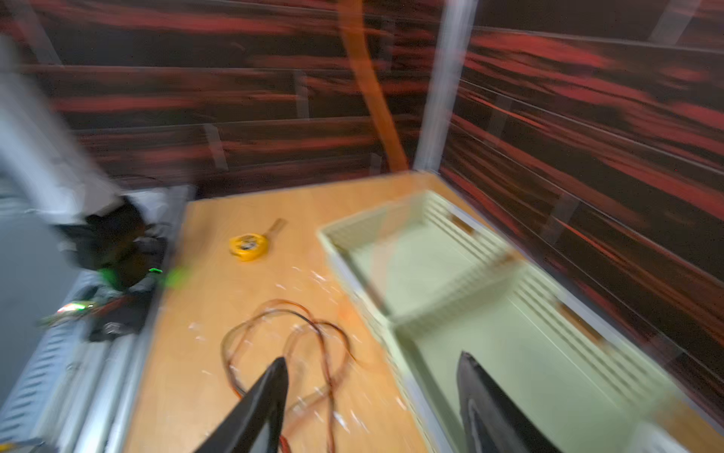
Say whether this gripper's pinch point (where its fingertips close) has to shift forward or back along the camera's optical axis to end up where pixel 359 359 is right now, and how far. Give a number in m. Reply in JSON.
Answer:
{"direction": "forward", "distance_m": 0.278}

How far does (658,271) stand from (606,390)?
189 millimetres

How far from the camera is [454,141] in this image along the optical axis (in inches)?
30.29

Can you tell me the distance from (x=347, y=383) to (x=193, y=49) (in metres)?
0.672

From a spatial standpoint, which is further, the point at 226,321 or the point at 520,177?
the point at 520,177

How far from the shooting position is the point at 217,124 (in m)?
0.623

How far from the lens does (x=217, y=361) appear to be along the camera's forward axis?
357 millimetres

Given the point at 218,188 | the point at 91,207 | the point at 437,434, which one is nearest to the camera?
the point at 437,434

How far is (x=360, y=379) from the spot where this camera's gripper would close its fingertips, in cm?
30.0

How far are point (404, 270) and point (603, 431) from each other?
334 millimetres

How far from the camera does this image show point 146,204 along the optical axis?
60.0 cm

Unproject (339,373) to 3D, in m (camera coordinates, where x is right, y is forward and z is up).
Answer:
(-0.043, 0.356, -0.198)

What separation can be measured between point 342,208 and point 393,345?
1.329 ft

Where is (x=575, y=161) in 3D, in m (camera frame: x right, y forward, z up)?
(0.379, 0.466, 0.107)

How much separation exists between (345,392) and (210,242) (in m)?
0.400

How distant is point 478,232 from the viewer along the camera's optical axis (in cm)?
50.6

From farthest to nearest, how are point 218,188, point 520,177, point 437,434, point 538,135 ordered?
1. point 218,188
2. point 520,177
3. point 538,135
4. point 437,434

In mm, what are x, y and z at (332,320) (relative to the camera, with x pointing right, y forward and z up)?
(-61, 416, -150)

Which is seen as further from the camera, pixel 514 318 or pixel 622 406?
pixel 514 318

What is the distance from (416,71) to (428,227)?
439 millimetres

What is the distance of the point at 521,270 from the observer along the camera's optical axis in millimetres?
434

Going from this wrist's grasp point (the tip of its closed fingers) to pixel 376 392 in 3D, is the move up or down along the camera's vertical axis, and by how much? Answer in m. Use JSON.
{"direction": "down", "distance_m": 0.163}

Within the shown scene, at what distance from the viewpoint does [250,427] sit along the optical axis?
0.066 m

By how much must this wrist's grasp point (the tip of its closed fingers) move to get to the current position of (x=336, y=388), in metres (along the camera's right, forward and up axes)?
(-0.043, 0.247, -0.159)

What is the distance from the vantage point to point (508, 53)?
0.557 m

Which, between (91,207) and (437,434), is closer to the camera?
(437,434)

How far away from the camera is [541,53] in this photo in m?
0.492
